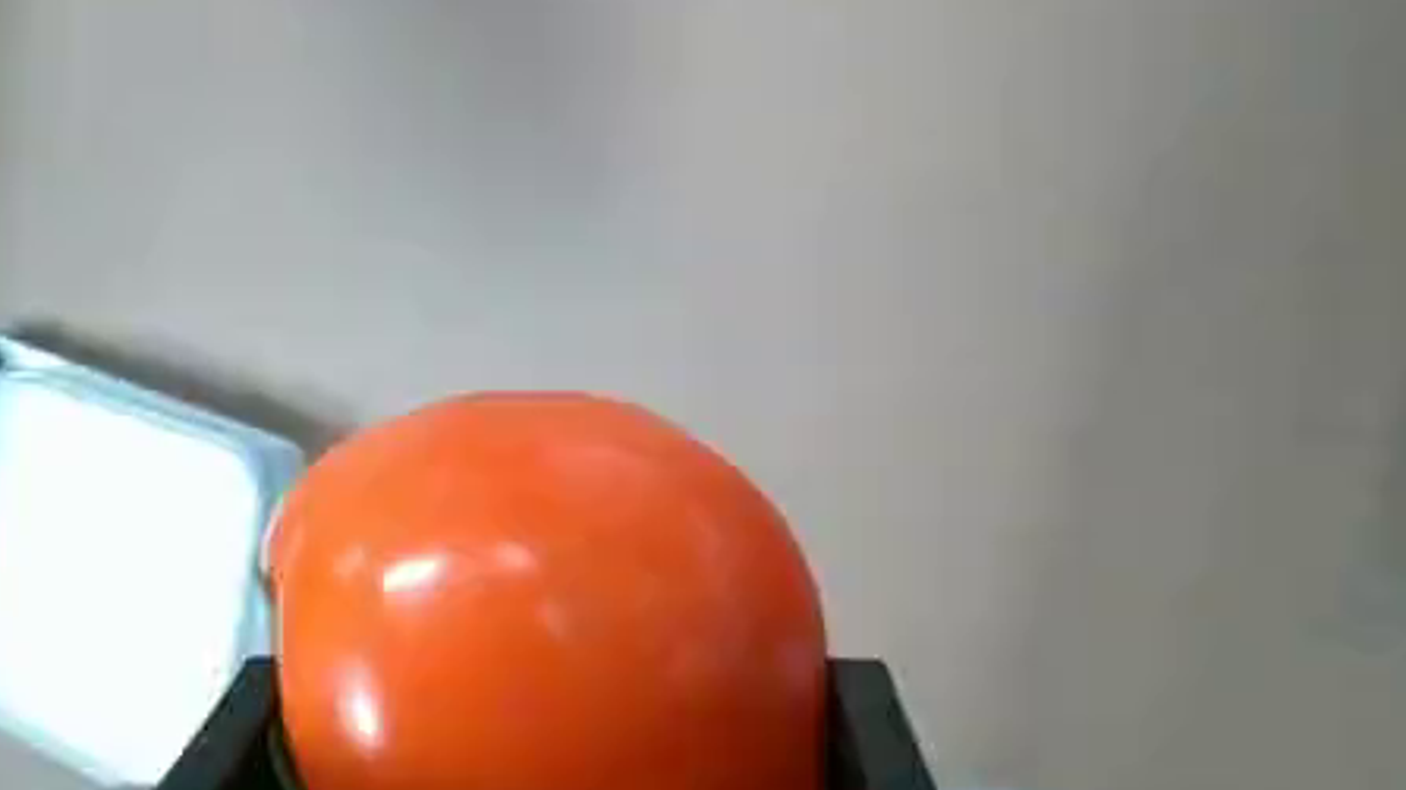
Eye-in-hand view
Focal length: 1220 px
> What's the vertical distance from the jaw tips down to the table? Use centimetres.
23.1 cm
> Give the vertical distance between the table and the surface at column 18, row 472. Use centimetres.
3.2 cm
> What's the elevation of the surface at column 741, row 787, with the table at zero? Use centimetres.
24.6 cm
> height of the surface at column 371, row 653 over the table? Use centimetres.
26.8 cm
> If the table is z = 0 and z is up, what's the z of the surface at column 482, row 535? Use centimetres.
25.9 cm
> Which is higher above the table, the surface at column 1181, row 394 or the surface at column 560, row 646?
the surface at column 560, row 646
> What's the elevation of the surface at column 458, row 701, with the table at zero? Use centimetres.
26.6 cm
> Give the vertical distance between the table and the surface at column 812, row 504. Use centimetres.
0.0 cm
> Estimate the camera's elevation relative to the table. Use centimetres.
37.0 cm
